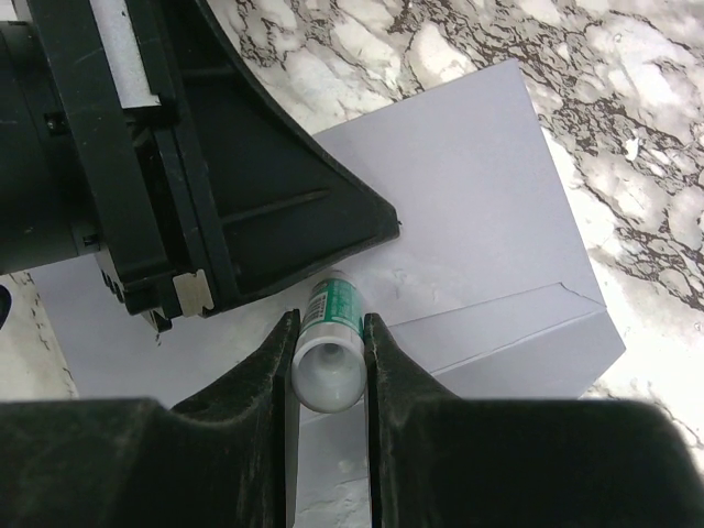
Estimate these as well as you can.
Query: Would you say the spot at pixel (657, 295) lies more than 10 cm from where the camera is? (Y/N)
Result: Y
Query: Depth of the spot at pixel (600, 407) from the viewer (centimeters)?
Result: 3.4 cm
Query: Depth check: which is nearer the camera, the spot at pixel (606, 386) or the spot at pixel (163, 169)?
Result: The spot at pixel (163, 169)
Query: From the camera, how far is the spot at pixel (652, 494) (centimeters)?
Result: 3.0 cm
